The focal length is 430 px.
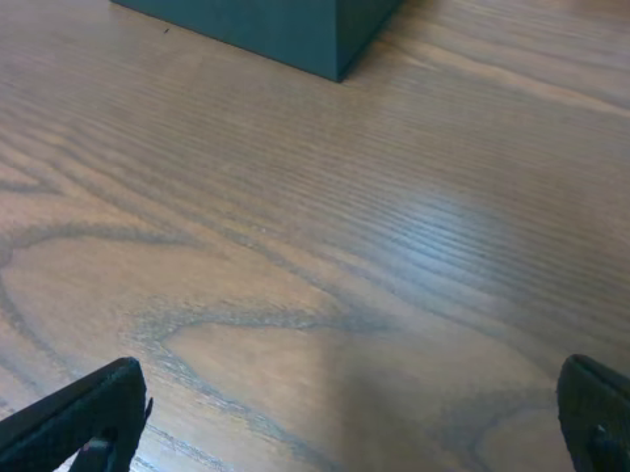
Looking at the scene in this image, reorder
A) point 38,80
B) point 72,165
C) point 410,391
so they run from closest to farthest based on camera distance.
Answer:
1. point 410,391
2. point 72,165
3. point 38,80

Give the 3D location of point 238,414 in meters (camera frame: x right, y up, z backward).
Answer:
(-0.031, -0.074, -0.177)

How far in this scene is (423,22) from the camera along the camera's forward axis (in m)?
0.305

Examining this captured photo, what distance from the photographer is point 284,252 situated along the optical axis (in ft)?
0.703

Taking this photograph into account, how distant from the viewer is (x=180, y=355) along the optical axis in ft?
0.627

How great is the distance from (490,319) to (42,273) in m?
0.215

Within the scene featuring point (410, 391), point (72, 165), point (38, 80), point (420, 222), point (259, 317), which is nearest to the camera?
point (410, 391)

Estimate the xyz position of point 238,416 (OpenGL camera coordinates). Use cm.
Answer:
(-3.1, -7.4, -17.7)

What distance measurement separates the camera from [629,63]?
10.88 inches

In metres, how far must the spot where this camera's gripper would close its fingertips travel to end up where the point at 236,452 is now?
0.099

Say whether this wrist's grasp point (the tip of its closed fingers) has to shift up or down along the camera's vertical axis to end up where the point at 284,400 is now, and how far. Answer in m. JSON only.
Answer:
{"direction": "down", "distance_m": 0.034}

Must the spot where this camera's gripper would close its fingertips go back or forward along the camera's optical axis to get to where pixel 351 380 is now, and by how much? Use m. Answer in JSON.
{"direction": "forward", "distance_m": 0.087}

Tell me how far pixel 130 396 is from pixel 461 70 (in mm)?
272

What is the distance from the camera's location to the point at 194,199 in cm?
23.3

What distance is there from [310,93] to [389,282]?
13.7 centimetres

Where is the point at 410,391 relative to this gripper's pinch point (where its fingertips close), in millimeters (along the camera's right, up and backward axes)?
(34, -31, -83)

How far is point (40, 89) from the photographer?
0.282 meters

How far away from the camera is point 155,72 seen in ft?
0.938

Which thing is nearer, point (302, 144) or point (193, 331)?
point (193, 331)

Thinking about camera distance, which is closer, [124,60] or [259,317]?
[259,317]

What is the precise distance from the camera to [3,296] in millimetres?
210

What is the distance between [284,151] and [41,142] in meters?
0.142

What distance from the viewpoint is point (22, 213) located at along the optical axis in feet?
0.766

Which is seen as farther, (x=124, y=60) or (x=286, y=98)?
(x=124, y=60)

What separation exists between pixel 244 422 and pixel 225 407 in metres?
0.011

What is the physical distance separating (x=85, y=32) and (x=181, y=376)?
0.861 feet

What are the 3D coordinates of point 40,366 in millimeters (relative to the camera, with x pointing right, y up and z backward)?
(-119, -57, -192)
